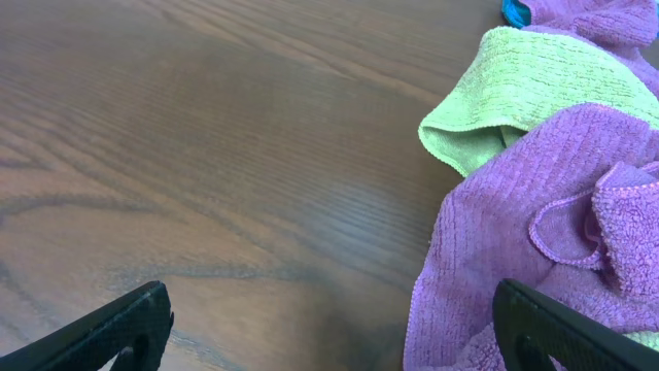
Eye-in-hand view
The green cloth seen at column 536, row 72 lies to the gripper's right.
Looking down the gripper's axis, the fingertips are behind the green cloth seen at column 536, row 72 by 17.0 cm.
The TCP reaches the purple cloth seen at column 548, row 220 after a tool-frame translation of 13.8 cm right, 3.5 cm down and 10.9 cm forward.
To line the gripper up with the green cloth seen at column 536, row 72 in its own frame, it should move 14.5 cm right and 4.6 cm up.
